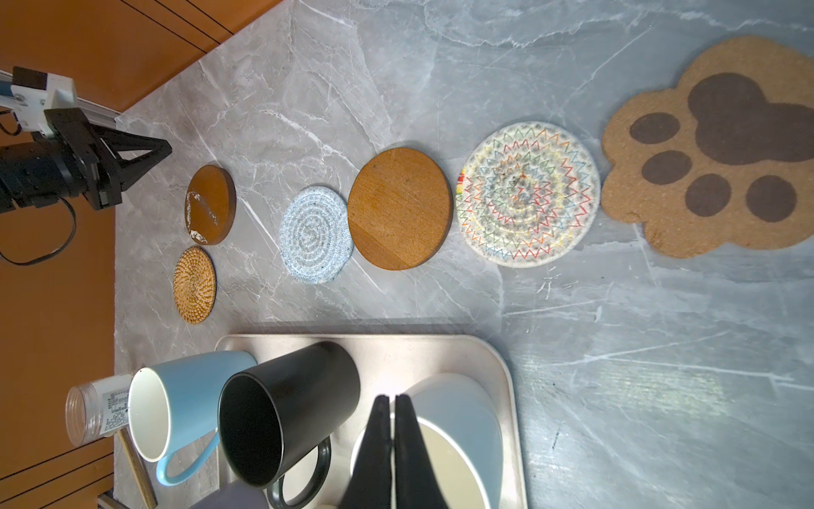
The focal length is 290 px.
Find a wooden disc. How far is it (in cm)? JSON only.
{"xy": [400, 200], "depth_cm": 26.8}
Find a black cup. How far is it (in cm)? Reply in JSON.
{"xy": [289, 400], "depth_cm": 22.2}
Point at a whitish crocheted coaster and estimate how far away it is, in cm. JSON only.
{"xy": [527, 197], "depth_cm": 22.2}
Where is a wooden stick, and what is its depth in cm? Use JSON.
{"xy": [142, 479], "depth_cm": 47.5}
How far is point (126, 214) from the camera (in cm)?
55.6
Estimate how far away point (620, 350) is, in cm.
19.7
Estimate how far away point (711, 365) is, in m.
0.18
